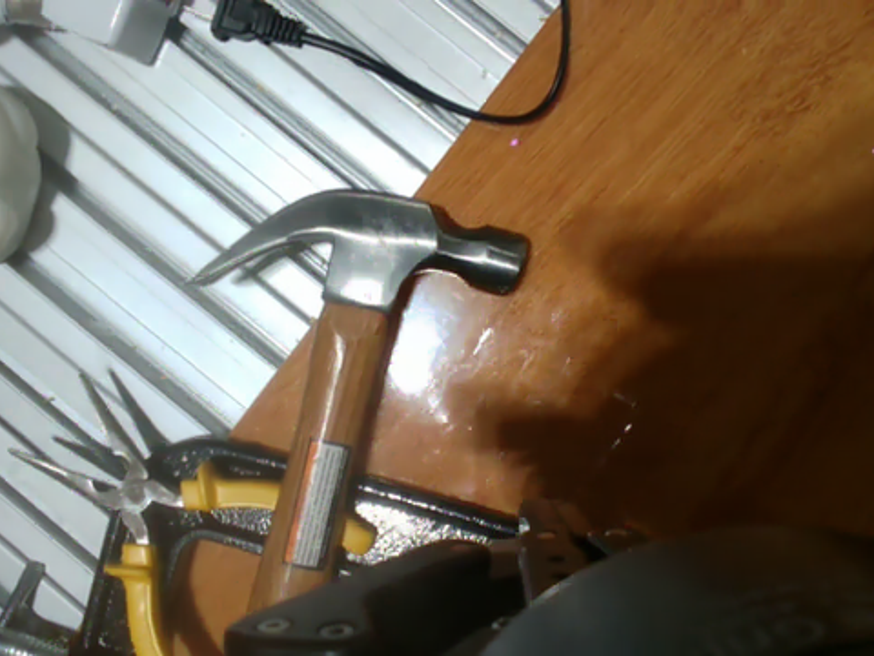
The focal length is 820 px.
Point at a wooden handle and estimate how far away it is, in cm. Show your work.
Location: (339, 399)
Endpoints: (290, 456), (349, 470)
Size in pixels = sqrt((349 - 290)**2 + (470 - 456)**2) = 61 px
Real size ~ 2.6 cm
Depth = focal length * real size / size in pixels = 820 * 2.6 / 61 = 35.0 cm
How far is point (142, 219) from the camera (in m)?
0.407
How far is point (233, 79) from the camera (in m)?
0.401
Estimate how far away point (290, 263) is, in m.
0.401
